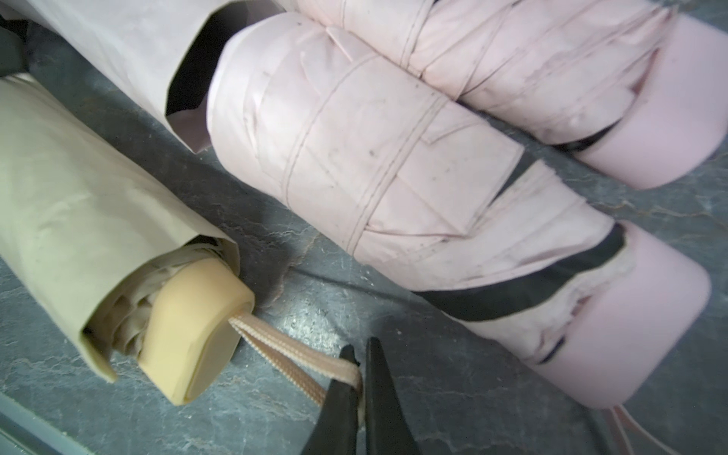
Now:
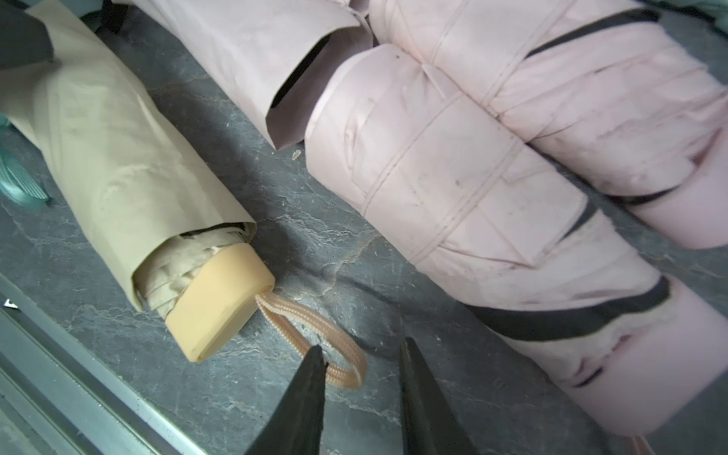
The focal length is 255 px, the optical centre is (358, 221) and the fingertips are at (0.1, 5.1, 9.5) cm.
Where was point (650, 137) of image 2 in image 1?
[581, 69]
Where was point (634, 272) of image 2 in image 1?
[582, 223]
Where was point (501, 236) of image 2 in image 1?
[427, 206]
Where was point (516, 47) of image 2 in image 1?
out of view
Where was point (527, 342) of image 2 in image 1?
[479, 322]
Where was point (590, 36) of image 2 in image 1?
out of view
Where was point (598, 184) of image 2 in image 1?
[540, 135]
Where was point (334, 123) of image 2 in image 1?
[233, 107]
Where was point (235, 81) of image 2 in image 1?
[129, 80]
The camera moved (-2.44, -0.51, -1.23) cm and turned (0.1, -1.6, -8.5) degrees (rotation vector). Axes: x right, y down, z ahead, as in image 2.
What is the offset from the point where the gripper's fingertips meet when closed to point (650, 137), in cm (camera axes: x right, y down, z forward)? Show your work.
Match in image 1: (581, 69)
Lens distortion: small
With the camera's turn undone = (581, 69) rotated by (-0.1, 1.6, 8.5) degrees = (614, 102)
Shift in x = 614 - 650 = -36 px
Pixels from centre = 614 - 358 = 256 px
Depth = (focal length * move right - pixels from centre * move ahead) / shift = (255 * (-2.44) - 256 * (-1.23)) / (-36) = (-622.2 - (-314.88)) / (-36) = -307.32 / (-36) = 8.5 cm
Right of the camera ≈ 9.8 cm
Down from the camera ≈ -2.6 cm
Offset = (right, down, depth) - fingertips = (9.8, -2.6, 8.5) - (0.1, 5.1, 9.5) = (9.7, -7.7, -1.0) cm
If I closed now, would that point be between the fingertips? no
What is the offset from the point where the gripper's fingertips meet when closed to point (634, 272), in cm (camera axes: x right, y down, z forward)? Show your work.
Match in image 1: (582, 223)
Lens distortion: small
With the camera's turn undone = (582, 223) rotated by (-0.1, 1.6, 8.5) degrees = (592, 258)
Shift in x = 592 - 634 = -42 px
Pixels from centre = 592 - 358 = 234 px
Depth = (focal length * move right - pixels from centre * move ahead) / shift = (255 * (-2.44) - 234 * (-1.23)) / (-42) = (-622.2 - (-287.82)) / (-42) = -334.38 / (-42) = 8.0 cm
Right of the camera = (x - centre x) * depth / focal length = (634 - 358) * 8.0 / 255 = 8.7 cm
Down from the camera = (y - centre y) * depth / focal length = (272 - 221) * 8.0 / 255 = 1.6 cm
Offset = (right, down, depth) - fingertips = (8.7, 1.6, 8.0) - (0.1, 5.1, 9.5) = (8.6, -3.5, -1.5) cm
If I closed now, would that point be between the fingertips? no
